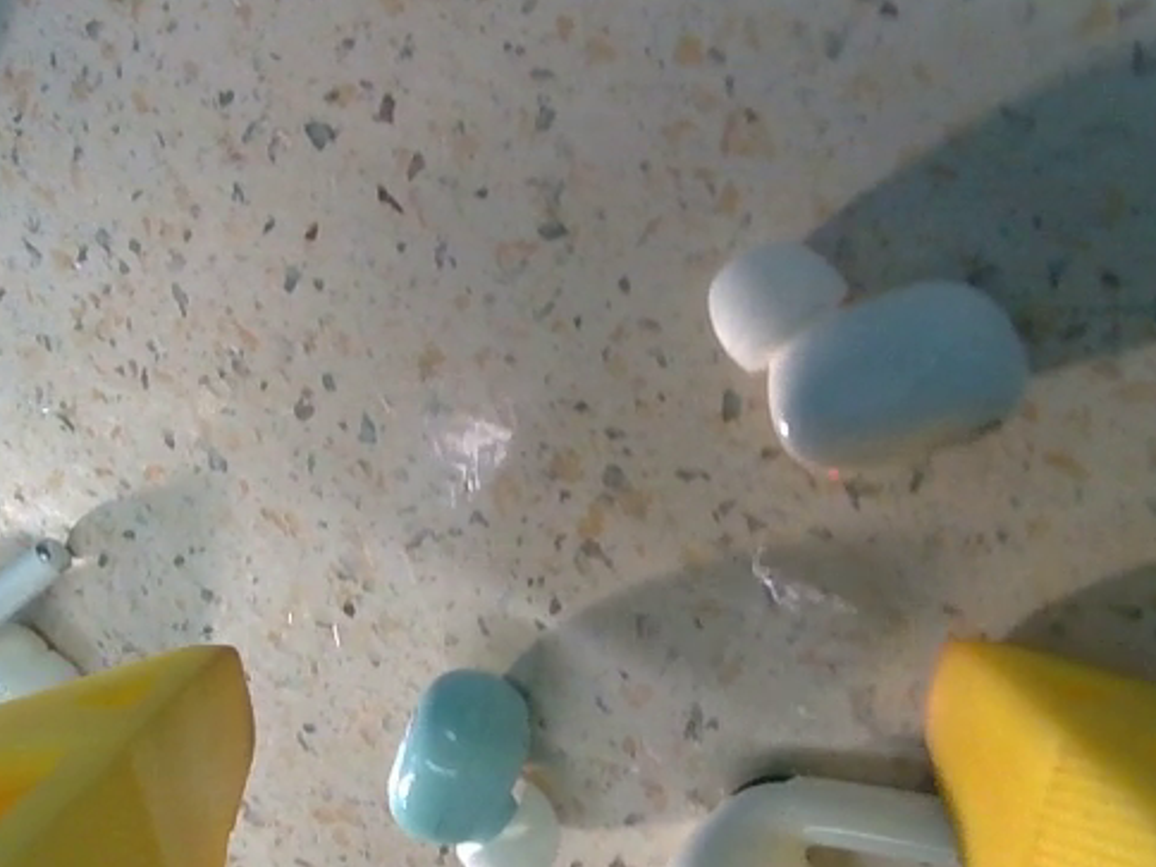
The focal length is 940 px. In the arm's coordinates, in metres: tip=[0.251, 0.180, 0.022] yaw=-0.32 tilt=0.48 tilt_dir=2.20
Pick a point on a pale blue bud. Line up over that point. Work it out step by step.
Pale blue bud: at (457, 770)
Spot straight below the gripper: (636, 630)
Error right in the picture ≈ -0.017 m
Error up in the picture ≈ -0.014 m
Picture right, in the arm's axes = (cos(yaw), sin(yaw)) = (cos(-0.32), sin(-0.32)) = (0.949, -0.315)
Picture up, in the arm's axes = (-sin(yaw), cos(yaw)) = (0.315, 0.949)
Move = error right · picture right + error up · picture up = -0.017 · (0.949, -0.315) + (-0.014) · (0.315, 0.949) = (-0.021, -0.008) m
Target = tip + move = (0.251, 0.180) + (-0.021, -0.008) = (0.230, 0.172) m
Length of the move = √((-0.021)² + (-0.008)²) = 0.022 m
Lined up already (within 0.02 m)? 0.022 ≥ 0.02, so no
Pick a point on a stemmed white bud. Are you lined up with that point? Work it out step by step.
Stemmed white bud: at (786, 834)
Spot straight below the gripper: (636, 630)
Error right in the picture ≈ 0.018 m
Error up in the picture ≈ -0.017 m
Picture right, in the arm's axes = (cos(yaw), sin(yaw)) = (cos(-0.32), sin(-0.32)) = (0.949, -0.315)
Picture up, in the arm's axes = (-sin(yaw), cos(yaw)) = (0.315, 0.949)
Move = error right · picture right + error up · picture up = 0.018 · (0.949, -0.315) + (-0.017) · (0.315, 0.949) = (0.012, -0.022) m
Target = tip + move = (0.251, 0.180) + (0.012, -0.022) = (0.263, 0.158) m
Length of the move = √(0.012² + (-0.022)²) = 0.025 m
Lined up (within 0.02 m)? 0.025 ≥ 0.02, so no
